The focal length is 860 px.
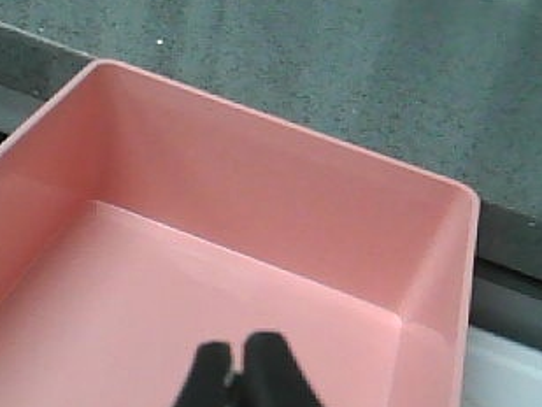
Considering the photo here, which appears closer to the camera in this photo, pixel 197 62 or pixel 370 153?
pixel 370 153

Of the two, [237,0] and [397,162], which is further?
[237,0]

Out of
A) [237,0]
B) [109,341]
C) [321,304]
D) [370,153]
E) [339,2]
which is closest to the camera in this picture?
[109,341]

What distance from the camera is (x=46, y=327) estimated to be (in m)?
0.463

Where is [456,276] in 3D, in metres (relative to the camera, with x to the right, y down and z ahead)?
(0.096, 0.038, 0.455)

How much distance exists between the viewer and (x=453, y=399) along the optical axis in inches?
14.61

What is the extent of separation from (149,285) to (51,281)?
0.057 metres

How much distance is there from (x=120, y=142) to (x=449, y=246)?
0.209m

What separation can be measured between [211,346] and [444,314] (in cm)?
35.1

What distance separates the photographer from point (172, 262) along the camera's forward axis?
1.746ft

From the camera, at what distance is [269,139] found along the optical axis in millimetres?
506

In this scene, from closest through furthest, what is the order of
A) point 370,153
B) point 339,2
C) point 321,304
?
point 370,153 → point 321,304 → point 339,2

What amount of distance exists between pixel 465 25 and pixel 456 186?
28.5 cm

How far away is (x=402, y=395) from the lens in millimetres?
460

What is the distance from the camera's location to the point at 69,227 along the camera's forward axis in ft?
1.744

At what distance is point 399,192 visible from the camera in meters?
0.505

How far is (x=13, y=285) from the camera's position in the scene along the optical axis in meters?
0.477

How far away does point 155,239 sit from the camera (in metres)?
0.546

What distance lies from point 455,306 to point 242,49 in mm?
246

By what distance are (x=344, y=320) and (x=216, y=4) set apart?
10.18 inches

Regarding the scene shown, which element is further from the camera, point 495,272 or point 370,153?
point 495,272

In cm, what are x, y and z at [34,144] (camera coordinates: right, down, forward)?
(-12.4, -3.1, 44.6)

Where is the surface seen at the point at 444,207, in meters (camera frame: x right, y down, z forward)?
(0.100, 0.002, 0.504)
